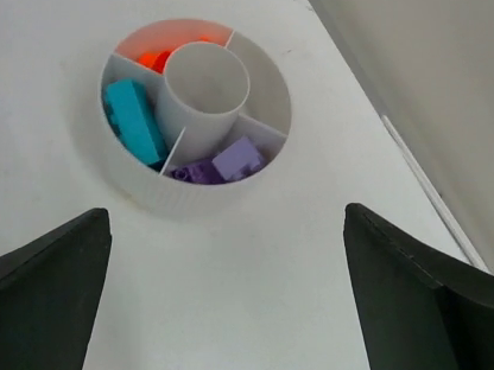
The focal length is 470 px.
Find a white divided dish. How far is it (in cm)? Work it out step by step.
Pixel: (221, 93)
Edge pixels: (180, 19), (209, 212)
Span in pixels = √((209 - 180)² + (212 - 19)²) = 195 px
Physical span ≈ 16.6 cm
Depth = focal length · physical span / span in pixels = 470 · 16.6 / 195 = 40.0 cm
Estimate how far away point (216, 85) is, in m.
0.367
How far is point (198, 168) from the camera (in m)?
0.355
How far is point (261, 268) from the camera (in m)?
0.411
